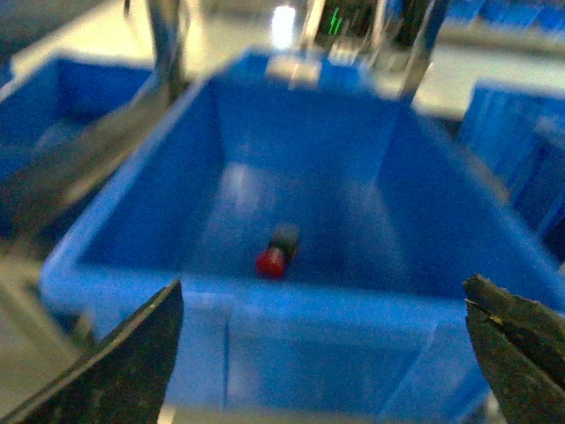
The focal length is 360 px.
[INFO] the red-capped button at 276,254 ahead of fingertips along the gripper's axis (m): 0.289
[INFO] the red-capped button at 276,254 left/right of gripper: left
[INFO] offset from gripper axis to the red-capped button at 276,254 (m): 0.024 to the left, 0.196 down
